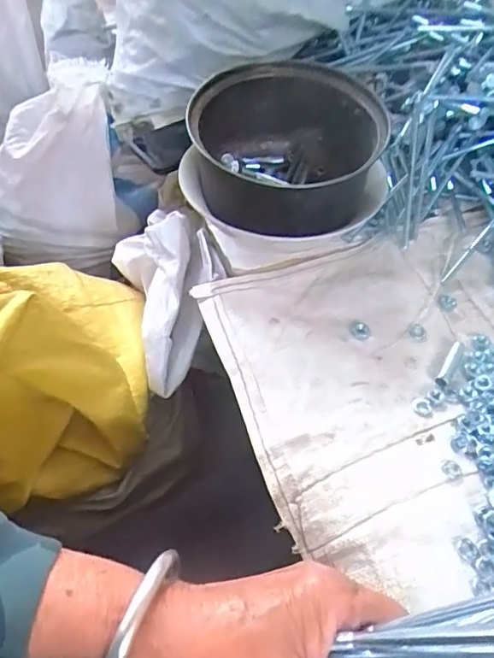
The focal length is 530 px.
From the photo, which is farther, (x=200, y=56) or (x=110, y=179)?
(x=110, y=179)

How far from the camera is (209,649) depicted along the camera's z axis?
23.5 cm

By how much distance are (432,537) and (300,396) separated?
0.432 feet

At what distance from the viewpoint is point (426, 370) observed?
1.402ft

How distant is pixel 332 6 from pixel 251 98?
0.201 meters

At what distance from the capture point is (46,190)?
2.409 feet

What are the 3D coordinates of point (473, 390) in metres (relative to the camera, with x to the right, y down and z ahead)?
(0.176, 0.048, 0.411)

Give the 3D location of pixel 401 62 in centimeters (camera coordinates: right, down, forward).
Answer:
(18.0, -31.0, 61.5)

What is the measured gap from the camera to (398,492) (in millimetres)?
359

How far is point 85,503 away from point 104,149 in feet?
1.528

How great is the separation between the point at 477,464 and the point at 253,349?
185 millimetres

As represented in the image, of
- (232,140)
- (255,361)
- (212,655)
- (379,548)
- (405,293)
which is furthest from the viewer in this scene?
(232,140)

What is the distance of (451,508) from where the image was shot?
0.357m

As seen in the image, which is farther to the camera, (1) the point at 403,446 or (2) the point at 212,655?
(1) the point at 403,446

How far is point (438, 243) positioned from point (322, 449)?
256 millimetres

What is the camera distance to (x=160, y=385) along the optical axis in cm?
52.0

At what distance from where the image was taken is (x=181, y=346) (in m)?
0.523

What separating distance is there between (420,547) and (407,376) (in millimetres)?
132

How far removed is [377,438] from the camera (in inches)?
15.13

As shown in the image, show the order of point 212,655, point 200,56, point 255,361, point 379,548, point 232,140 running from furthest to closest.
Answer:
point 200,56
point 232,140
point 255,361
point 379,548
point 212,655

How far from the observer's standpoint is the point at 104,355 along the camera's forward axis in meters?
0.494

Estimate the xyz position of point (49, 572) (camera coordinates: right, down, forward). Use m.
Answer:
(-0.097, 0.119, 0.259)
